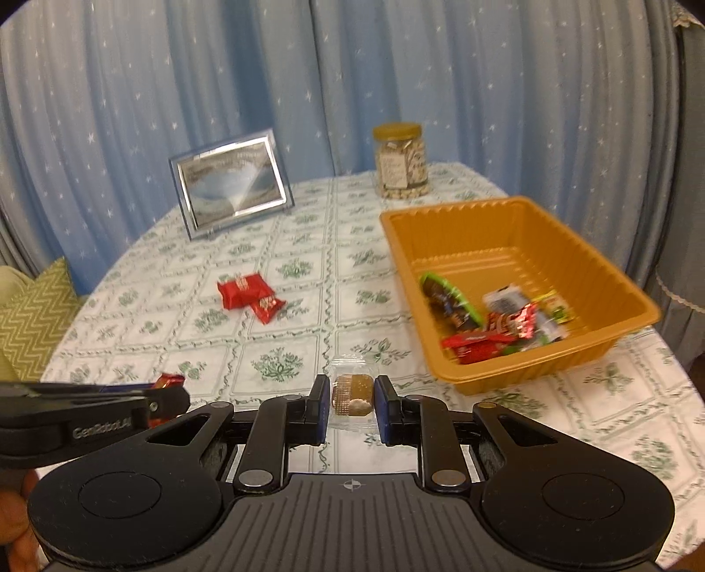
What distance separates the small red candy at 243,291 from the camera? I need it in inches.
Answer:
15.4 inches
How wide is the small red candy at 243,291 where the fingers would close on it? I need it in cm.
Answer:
3.7 centimeters
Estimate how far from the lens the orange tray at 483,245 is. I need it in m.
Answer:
0.416 meters
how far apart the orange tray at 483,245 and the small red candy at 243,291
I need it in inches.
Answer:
12.5 inches
